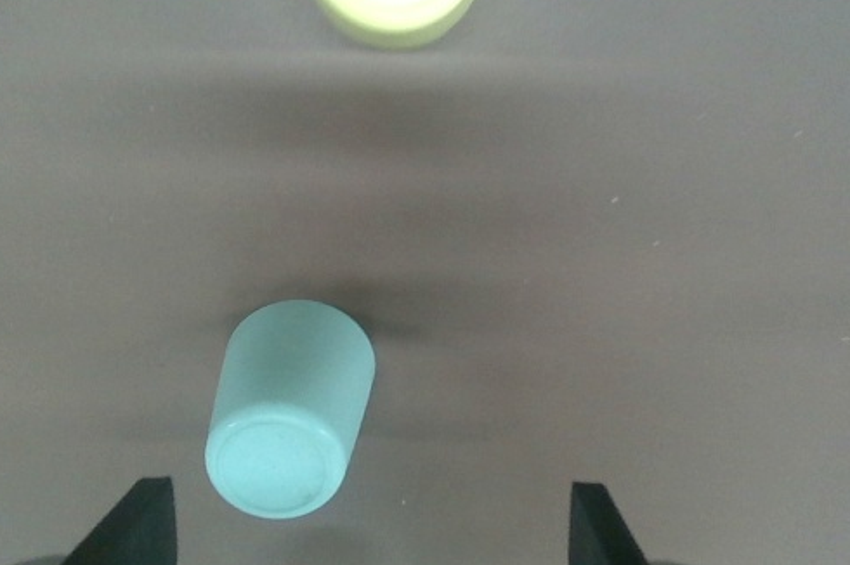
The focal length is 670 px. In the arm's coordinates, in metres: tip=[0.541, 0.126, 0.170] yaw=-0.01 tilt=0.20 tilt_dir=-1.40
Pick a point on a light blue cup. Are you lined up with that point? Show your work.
Light blue cup: pixel (299, 364)
Going straight down, the gripper lands at: (384, 267)
Error right in the picture ≈ -0.038 m
Error up in the picture ≈ -0.026 m
Picture right, in the arm's axes = (cos(yaw), sin(yaw)) = (cos(-0.01), sin(-0.01)) = (1.000, -0.010)
Picture up, in the arm's axes = (-sin(yaw), cos(yaw)) = (0.010, 1.000)
Move = error right · picture right + error up · picture up = -0.038 · (1.000, -0.010) + (-0.026) · (0.010, 1.000) = (-0.038, -0.026) m
Goal = tip + move = (0.541, 0.126) + (-0.038, -0.026) = (0.503, 0.100) m
Distance to move = √((-0.038)² + (-0.026)²) = 0.046 m
Lined up (within 0.02 m)? 0.046 ≥ 0.02, so no
